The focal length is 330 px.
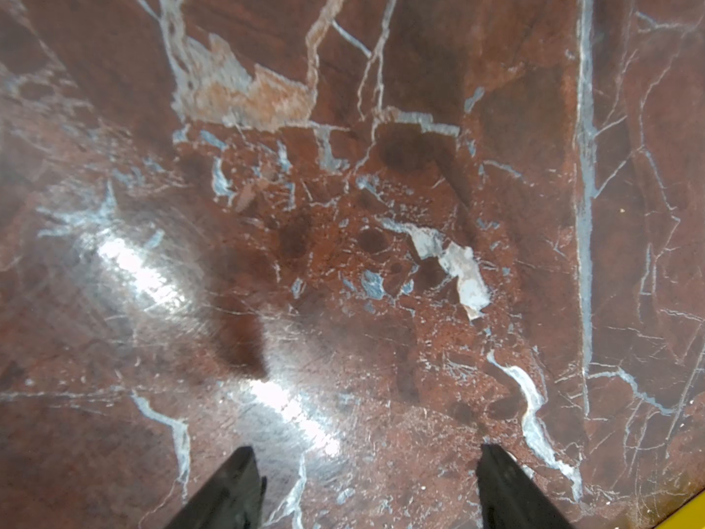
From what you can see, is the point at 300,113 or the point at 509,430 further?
the point at 509,430

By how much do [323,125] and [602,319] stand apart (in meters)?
0.145

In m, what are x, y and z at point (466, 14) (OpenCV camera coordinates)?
(0.034, -0.069, 0.098)

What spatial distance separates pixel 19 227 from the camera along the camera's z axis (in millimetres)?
90

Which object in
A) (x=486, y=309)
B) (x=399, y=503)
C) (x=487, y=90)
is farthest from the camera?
(x=399, y=503)

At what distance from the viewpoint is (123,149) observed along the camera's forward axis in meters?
0.090

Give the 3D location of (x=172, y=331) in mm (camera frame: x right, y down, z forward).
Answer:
(-55, 19, 105)

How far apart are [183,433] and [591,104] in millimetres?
178

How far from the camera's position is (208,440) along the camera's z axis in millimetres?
119

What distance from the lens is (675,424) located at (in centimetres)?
18.3

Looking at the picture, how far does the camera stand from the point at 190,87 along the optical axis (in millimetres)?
89

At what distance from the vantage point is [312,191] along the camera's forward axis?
0.336 feet

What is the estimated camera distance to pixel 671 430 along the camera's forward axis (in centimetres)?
18.4

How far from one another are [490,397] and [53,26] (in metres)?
0.179

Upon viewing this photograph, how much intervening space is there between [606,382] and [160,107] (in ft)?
0.690

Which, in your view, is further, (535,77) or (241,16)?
(535,77)

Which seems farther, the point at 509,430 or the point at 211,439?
the point at 509,430

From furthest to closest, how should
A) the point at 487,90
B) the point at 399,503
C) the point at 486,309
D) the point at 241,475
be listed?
1. the point at 399,503
2. the point at 486,309
3. the point at 487,90
4. the point at 241,475

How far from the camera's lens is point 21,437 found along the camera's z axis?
104 mm

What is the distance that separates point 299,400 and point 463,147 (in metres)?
0.101

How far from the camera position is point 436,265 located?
0.119m

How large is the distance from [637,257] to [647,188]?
28 millimetres

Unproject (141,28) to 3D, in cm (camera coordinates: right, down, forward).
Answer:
(-5.0, -5.3, 8.4)
